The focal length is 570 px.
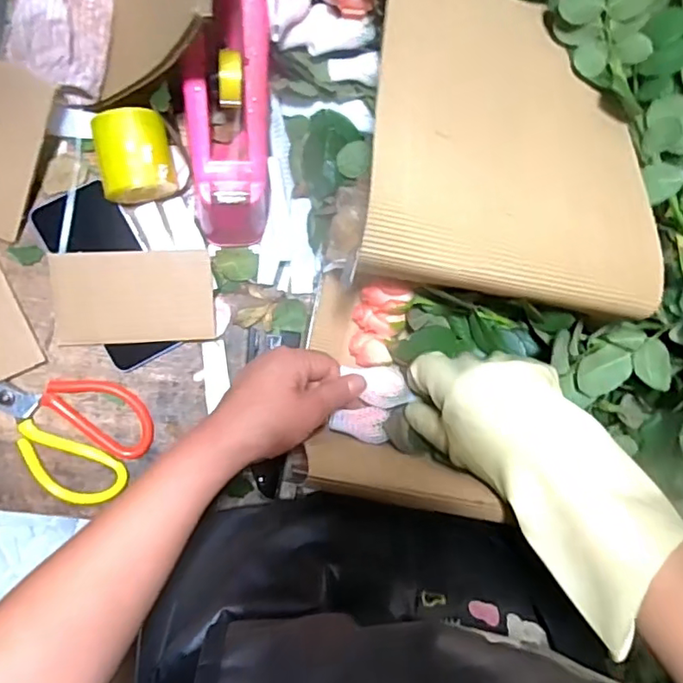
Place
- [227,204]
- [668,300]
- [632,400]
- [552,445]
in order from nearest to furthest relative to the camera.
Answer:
[552,445] < [227,204] < [668,300] < [632,400]

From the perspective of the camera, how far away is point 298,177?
507 millimetres

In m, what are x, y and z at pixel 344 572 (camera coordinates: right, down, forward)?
(0.002, 0.138, 0.343)

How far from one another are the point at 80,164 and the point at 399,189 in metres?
0.297

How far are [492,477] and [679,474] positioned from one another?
22.2cm

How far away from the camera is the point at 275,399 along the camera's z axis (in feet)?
1.338

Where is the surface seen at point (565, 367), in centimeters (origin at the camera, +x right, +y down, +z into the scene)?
(17.6, 2.0, 45.5)

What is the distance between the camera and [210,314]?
50.6 cm

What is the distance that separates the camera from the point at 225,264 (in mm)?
516

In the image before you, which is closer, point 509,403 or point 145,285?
point 509,403

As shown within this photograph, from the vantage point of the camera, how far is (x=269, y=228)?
51.1 centimetres

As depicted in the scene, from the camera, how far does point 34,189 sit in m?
0.477

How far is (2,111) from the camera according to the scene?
0.438 metres

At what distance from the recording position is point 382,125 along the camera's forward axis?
371mm

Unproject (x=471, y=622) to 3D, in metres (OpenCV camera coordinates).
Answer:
(0.074, 0.161, 0.329)

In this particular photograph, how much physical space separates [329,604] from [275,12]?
46.0 centimetres

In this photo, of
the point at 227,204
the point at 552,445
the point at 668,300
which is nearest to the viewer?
the point at 552,445

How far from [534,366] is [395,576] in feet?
0.563

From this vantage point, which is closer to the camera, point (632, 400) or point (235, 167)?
point (235, 167)

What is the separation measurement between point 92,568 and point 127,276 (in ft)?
0.851

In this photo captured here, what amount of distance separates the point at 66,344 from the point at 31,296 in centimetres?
5.1

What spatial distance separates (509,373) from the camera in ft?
1.307

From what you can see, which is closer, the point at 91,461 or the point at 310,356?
the point at 310,356
